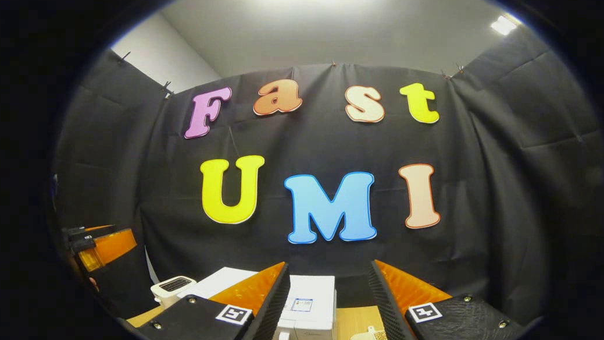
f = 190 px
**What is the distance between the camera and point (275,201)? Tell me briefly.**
The camera is separated from point (275,201) by 0.695 m.

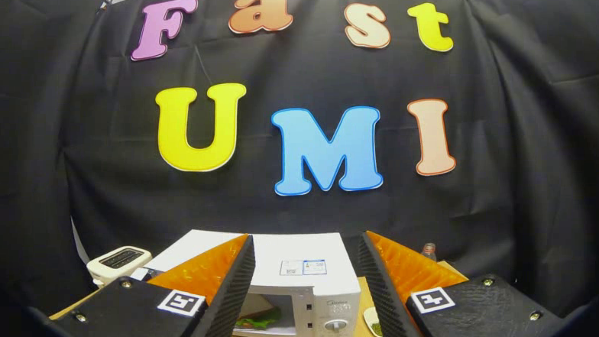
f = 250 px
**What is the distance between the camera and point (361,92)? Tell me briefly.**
The camera is separated from point (361,92) by 0.735 m.

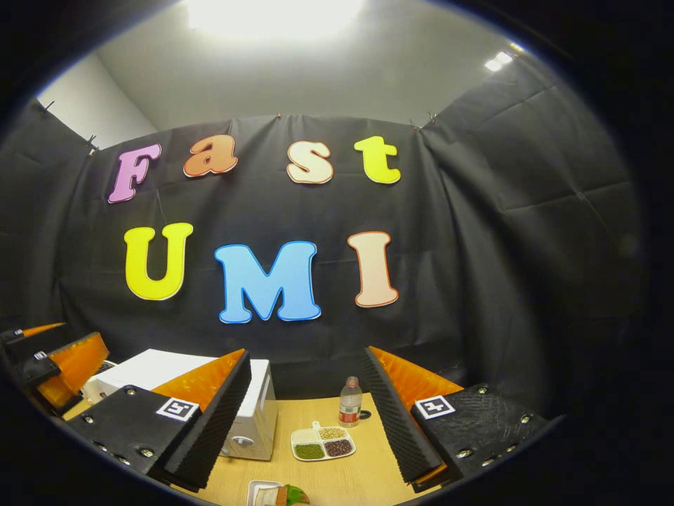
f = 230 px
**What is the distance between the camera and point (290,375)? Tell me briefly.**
The camera is separated from point (290,375) by 0.659 m.

